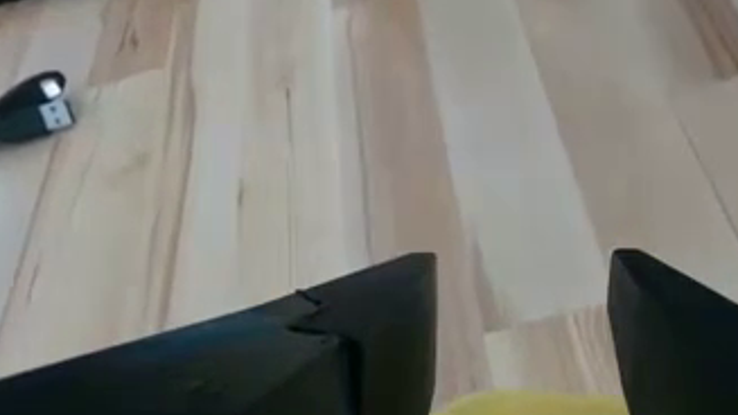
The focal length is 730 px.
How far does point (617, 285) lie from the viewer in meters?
0.10

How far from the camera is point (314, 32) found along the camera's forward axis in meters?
0.36

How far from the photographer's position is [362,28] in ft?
1.15

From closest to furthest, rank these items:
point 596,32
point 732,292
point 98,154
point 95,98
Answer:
point 732,292
point 596,32
point 98,154
point 95,98

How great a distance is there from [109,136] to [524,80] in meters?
0.20

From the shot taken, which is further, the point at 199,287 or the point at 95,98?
the point at 95,98

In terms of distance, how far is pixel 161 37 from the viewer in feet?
1.30

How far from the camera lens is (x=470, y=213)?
267 millimetres

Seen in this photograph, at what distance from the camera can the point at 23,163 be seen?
0.36 m

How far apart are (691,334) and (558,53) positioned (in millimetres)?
246

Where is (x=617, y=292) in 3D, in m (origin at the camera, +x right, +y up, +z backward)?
(0.035, -0.012, -0.099)

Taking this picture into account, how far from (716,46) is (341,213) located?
0.16 metres

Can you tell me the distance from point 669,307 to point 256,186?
24.3 cm

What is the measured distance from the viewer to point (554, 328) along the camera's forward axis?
230mm

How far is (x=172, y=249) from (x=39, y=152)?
0.11 meters

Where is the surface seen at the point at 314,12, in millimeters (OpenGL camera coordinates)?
(-26, 99, -370)

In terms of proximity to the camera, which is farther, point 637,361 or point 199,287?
point 199,287

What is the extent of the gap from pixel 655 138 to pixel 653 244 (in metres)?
0.05

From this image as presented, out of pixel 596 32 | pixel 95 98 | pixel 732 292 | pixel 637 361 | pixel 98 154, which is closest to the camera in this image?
pixel 637 361

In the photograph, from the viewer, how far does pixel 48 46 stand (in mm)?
424

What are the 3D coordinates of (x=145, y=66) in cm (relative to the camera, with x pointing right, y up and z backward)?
(-11.3, 7.3, -38.4)

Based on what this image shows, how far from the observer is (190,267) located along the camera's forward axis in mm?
293

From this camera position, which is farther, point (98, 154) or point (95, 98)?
point (95, 98)
